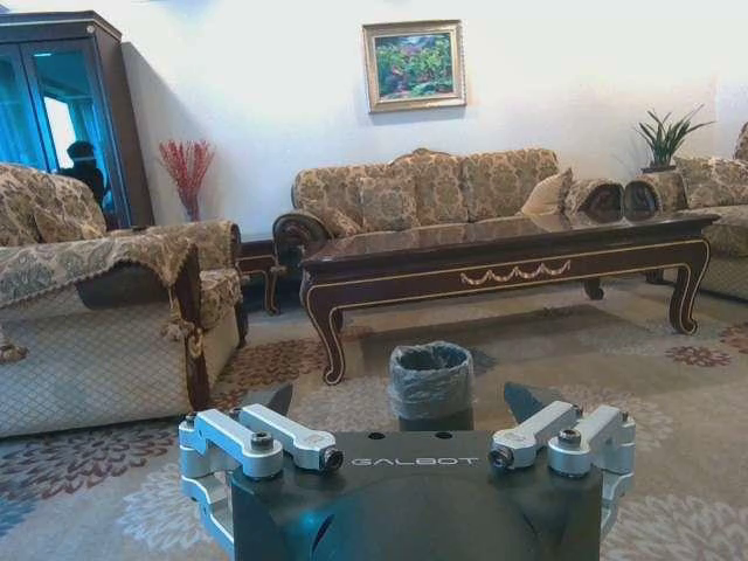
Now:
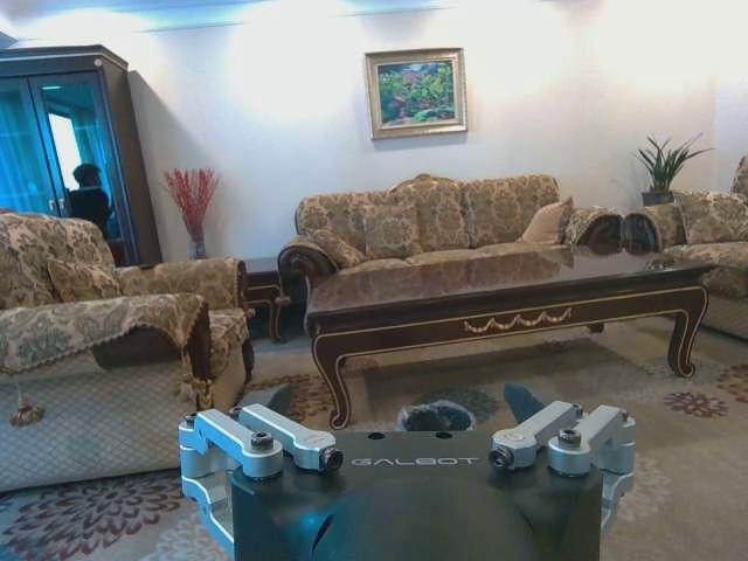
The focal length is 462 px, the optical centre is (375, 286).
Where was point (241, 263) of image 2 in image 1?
[234, 226]
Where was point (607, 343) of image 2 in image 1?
[606, 307]
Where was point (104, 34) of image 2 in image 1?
[97, 4]
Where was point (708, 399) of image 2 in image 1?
[711, 351]
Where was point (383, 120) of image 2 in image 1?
[381, 94]
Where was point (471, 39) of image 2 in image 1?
[470, 15]
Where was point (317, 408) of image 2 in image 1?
[311, 367]
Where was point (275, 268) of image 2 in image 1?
[270, 237]
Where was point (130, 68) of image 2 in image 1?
[124, 39]
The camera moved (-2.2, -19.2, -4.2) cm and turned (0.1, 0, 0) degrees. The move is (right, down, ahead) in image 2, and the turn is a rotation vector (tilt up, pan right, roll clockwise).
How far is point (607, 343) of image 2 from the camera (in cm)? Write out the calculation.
Match in image 1: (606, 307)
Lens distortion: small
Corrected for the turn = (606, 307) rotated by (-0.1, 0, 0) degrees = (606, 308)
Disparity in y = 308 − 343 = -35 px
Pixels from centre = 308 − 286 = 22 px
Depth = (focal length × move down − pixels from centre × move ahead) ÷ disparity = (462 × (-19.2) − 22 × (-4.2)) ÷ (-35) = (-8870.4 − (-92.4)) ÷ (-35) = -8778 ÷ (-35) = 250.8 cm
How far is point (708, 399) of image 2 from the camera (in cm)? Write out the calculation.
Match in image 1: (711, 351)
Lens distortion: small
Corrected for the turn = (711, 351) rotated by (-0.1, 0, 0) degrees = (711, 352)
Disparity in y = 352 − 399 = -47 px
Pixels from centre = 352 − 286 = 66 px
Depth = (focal length × move down − pixels from centre × move ahead) ÷ disparity = (462 × (-19.2) − 66 × (-4.2)) ÷ (-47) = (-8870.4 − (-277.2)) ÷ (-47) = -8593.2 ÷ (-47) = 182.8 cm
